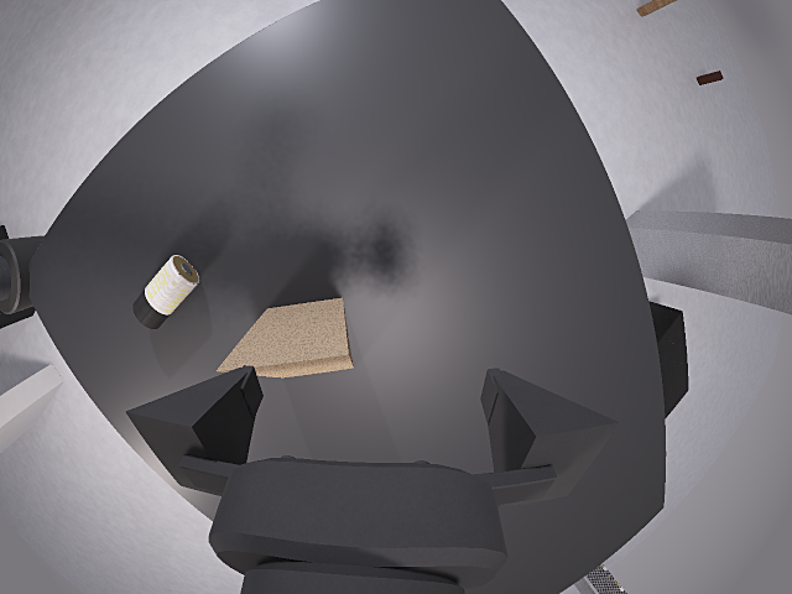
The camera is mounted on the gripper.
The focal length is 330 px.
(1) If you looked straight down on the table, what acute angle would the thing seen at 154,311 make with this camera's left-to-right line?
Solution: 38 deg
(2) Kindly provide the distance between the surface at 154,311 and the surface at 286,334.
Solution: 13.7 cm
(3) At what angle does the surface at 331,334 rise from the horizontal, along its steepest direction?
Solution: 90 deg
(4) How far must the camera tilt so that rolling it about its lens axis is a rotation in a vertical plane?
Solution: 75 deg
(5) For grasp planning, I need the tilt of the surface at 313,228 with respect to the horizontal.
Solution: 0 deg
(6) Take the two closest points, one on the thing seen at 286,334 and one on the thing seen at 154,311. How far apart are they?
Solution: 6.3 cm
